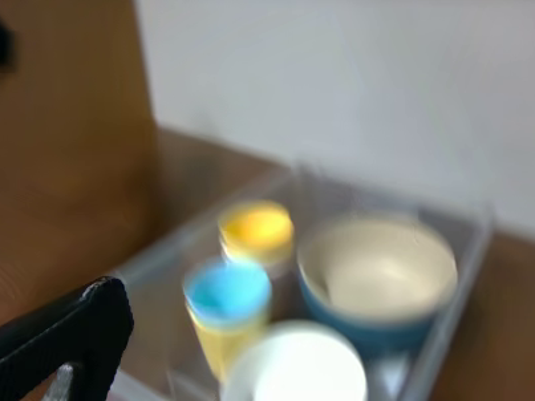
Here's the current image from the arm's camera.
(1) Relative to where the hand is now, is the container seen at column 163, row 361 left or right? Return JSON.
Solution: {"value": "left"}
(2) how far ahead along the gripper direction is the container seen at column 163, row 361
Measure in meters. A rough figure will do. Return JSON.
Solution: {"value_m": 0.25}
